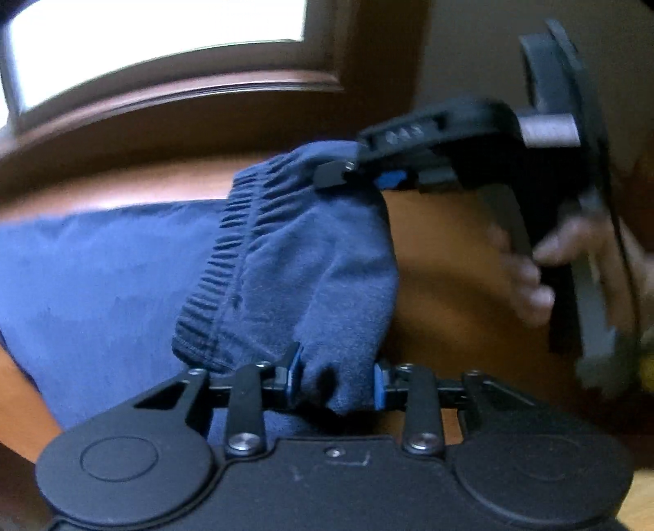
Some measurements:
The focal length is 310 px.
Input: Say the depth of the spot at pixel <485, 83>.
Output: 0.294 metres
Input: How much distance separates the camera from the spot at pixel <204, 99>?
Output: 0.297 metres
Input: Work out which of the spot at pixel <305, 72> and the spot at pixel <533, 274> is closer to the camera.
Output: the spot at pixel <533, 274>
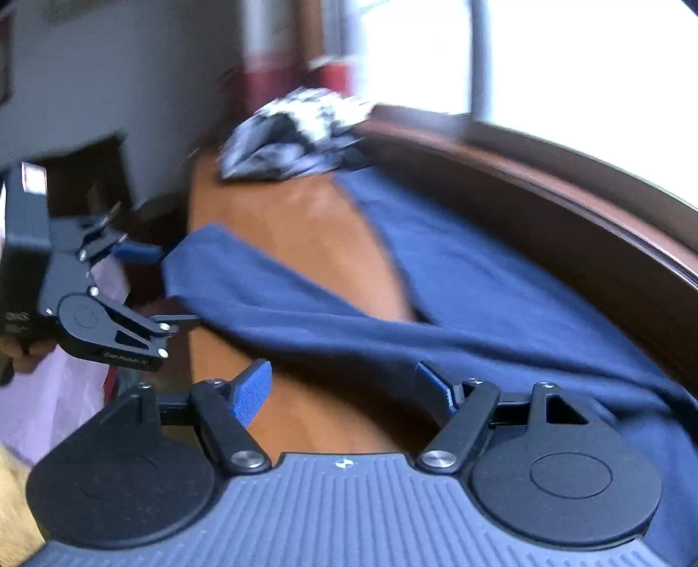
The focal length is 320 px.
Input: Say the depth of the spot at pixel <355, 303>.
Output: 0.286 metres
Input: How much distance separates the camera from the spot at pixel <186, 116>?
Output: 1.351 metres
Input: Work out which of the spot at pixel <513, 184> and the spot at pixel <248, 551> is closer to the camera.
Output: the spot at pixel <248, 551>
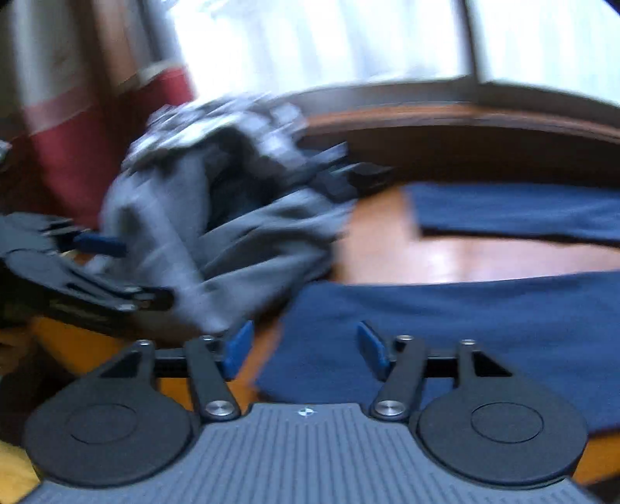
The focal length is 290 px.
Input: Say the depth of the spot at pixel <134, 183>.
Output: 0.262 metres
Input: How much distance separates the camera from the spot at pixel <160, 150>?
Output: 0.270 metres
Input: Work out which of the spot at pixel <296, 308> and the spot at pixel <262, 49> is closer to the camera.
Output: the spot at pixel <296, 308>
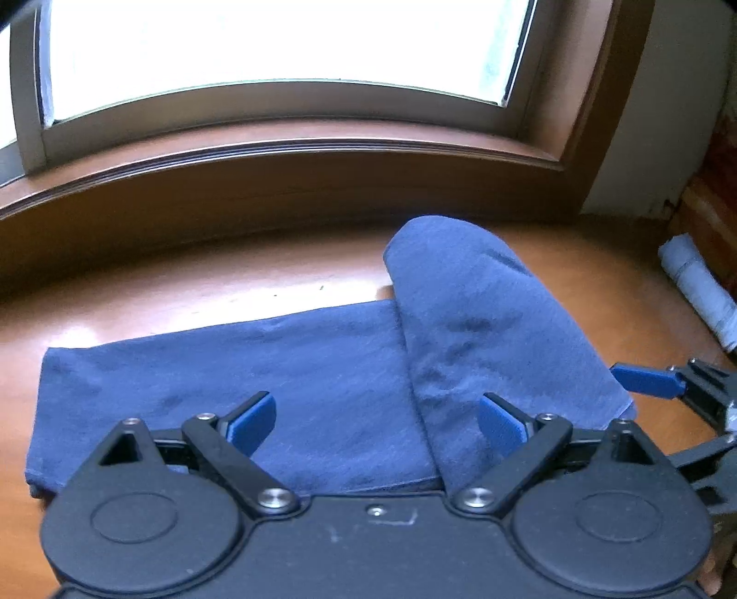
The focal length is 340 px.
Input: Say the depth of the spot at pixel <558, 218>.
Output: 0.471 metres
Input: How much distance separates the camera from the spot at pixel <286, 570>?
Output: 0.038 metres
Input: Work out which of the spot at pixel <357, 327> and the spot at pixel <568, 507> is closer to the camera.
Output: the spot at pixel <568, 507>
